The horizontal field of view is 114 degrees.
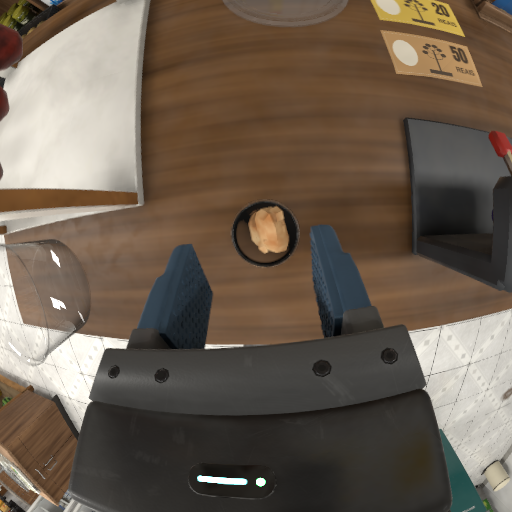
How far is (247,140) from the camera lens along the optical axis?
0.739 feet

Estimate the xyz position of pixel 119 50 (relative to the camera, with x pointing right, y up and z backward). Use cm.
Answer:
(-15.9, 23.9, -20.0)

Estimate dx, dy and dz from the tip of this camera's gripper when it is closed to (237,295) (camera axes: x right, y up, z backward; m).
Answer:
(-0.019, -0.036, -0.124)

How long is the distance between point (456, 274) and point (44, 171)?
0.514 metres

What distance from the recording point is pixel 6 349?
62.62 inches

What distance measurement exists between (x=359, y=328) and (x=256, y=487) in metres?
0.051

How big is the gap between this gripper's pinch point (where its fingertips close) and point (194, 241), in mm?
133

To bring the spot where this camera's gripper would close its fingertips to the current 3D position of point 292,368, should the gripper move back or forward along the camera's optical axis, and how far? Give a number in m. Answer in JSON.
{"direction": "back", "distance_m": 0.072}

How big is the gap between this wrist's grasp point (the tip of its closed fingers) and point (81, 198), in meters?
0.134

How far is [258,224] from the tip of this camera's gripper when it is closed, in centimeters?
5.7

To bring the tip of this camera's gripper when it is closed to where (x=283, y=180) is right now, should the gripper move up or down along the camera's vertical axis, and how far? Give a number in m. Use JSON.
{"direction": "up", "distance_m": 0.074}

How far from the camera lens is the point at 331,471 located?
0.123 feet

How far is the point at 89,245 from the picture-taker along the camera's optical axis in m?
0.262

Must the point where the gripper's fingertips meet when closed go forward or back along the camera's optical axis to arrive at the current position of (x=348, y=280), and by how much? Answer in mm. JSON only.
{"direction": "back", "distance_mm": 46}

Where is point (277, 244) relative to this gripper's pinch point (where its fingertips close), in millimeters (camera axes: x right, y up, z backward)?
(15, 12, -51)

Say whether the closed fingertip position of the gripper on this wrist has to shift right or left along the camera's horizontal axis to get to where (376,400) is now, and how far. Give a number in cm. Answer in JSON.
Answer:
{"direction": "right", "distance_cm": 2.8}

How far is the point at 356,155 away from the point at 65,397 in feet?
8.502

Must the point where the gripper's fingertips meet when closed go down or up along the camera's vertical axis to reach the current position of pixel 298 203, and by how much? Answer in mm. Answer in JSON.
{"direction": "up", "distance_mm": 53}

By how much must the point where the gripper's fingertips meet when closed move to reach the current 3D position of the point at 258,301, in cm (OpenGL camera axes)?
(0.2, -4.2, -12.3)

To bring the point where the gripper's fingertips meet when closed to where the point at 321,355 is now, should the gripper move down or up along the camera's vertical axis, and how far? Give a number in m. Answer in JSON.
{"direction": "down", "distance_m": 0.021}
